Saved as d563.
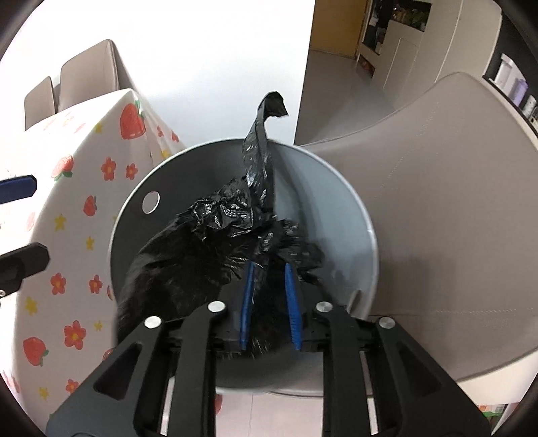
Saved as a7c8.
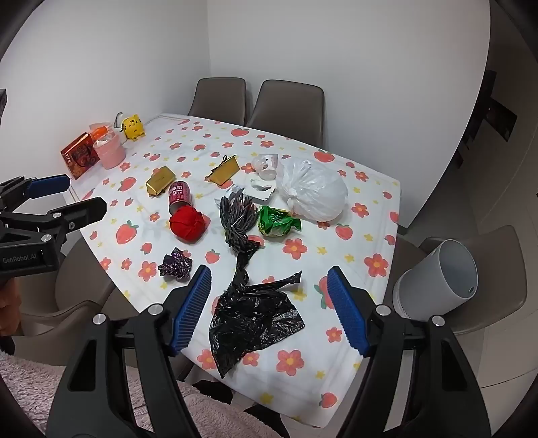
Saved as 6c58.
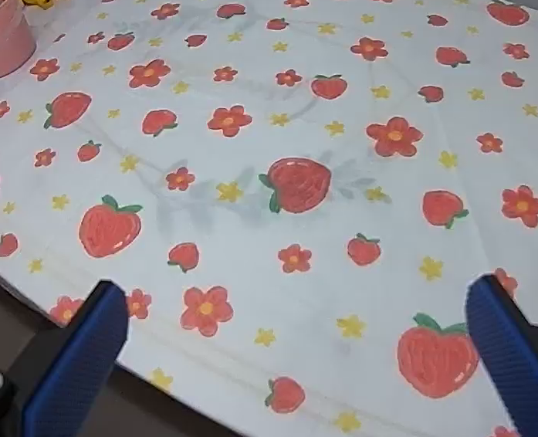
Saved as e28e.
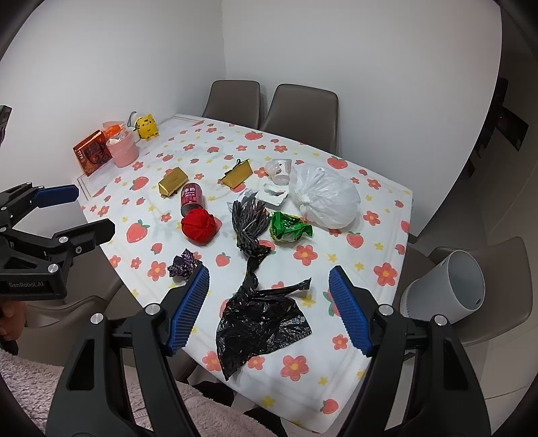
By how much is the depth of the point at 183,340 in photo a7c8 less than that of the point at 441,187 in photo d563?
4.7 in
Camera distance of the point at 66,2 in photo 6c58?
33.4 in
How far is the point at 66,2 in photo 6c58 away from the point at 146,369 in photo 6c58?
30.9 in
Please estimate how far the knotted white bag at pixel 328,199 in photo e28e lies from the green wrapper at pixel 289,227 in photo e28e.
4.4 in
